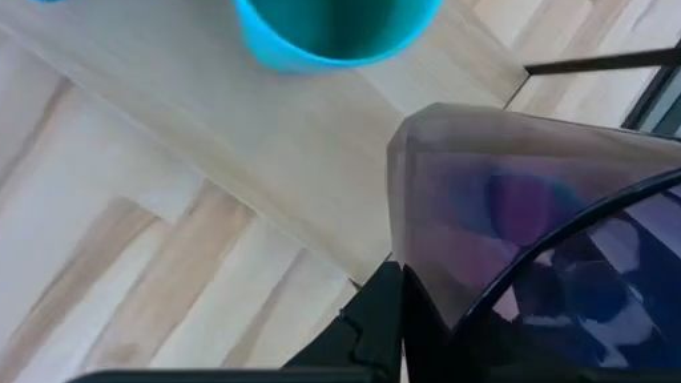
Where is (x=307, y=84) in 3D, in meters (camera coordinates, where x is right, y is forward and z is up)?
(-0.020, 0.276, 0.067)

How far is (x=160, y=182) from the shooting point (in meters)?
0.308

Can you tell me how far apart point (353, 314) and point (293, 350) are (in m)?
0.306

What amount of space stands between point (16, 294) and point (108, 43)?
184mm

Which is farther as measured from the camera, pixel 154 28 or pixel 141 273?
pixel 141 273

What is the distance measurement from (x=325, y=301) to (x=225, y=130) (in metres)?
0.164

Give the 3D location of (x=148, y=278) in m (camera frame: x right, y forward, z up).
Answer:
(-0.139, 0.318, -0.063)

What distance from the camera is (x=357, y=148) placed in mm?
291

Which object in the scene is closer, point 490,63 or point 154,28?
point 154,28

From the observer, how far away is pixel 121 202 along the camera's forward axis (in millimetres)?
305

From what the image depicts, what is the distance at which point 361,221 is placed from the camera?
301 millimetres

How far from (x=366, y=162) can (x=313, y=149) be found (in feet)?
0.123

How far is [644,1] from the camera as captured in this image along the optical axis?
378 millimetres

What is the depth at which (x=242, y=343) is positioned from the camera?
34.5cm

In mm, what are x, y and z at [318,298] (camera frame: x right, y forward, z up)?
(-18, 353, -88)

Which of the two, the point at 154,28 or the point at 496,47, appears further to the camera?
the point at 496,47

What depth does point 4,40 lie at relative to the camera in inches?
10.78

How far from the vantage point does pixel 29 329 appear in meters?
0.306

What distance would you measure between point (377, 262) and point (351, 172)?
2.73 inches

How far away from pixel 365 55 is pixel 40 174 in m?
0.242

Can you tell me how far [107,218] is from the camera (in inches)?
12.00
